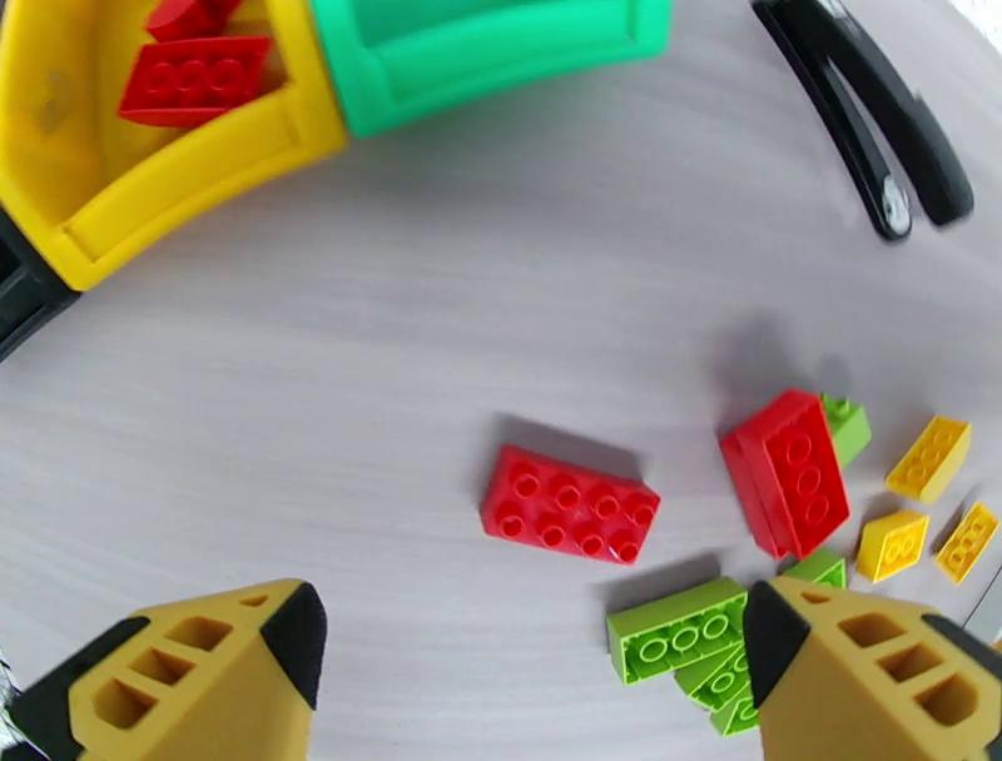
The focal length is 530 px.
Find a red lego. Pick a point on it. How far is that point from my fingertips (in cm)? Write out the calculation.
Where the fingertips would meet: at (526, 633), depth ≈ 9.0 cm
Red lego: at (544, 503), depth ≈ 18.7 cm
Forward = object depth − fingertip depth = 18.7 − 9.0 = 9.7 cm
Right of the fingertips ≈ 0.9 cm
Down from the fingertips ≈ -0.2 cm
Total distance = √(forward² + right² + down²) = √(9.7² + 0.9² + (-0.2)²) = 9.7 cm
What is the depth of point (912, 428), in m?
0.25
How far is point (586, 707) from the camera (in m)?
0.23
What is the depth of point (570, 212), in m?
0.20
